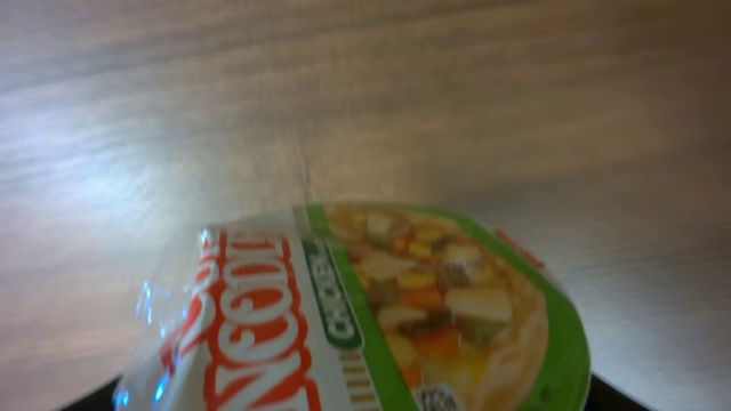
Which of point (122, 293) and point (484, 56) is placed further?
point (122, 293)

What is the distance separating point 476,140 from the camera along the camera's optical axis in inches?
7.76

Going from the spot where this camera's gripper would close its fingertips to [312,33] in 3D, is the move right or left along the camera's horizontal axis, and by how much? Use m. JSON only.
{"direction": "left", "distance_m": 0.025}

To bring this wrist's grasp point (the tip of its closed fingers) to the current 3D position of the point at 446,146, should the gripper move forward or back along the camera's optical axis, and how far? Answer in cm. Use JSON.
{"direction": "forward", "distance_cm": 10.3}

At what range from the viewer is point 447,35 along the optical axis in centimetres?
18.8

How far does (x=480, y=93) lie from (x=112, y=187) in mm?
207

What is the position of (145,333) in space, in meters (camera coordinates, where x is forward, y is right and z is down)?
(0.220, -0.130, 0.078)

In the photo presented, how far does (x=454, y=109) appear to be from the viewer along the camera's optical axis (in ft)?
0.638

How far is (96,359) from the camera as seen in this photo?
0.734 ft

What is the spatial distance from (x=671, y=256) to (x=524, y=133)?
4.35 inches

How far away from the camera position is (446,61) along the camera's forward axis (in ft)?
0.624

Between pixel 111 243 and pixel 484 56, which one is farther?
pixel 111 243

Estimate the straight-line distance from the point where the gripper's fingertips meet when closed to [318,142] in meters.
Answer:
0.126

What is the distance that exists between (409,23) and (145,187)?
16.7 centimetres

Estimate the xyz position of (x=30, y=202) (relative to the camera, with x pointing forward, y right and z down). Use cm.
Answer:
(20.8, -18.8, -0.1)

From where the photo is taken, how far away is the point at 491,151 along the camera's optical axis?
198mm

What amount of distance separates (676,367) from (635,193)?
110 mm

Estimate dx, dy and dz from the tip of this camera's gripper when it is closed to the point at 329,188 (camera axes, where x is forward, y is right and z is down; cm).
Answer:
(10.8, -1.7, -4.3)

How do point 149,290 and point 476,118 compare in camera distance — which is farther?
point 149,290

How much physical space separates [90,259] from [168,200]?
0.061 m

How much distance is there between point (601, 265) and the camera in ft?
0.681

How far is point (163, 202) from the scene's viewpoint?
20.6 cm

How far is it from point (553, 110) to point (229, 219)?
0.606ft

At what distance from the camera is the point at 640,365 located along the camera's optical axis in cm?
21.8

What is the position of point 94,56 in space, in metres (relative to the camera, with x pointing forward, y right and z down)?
(0.193, -0.141, -0.078)
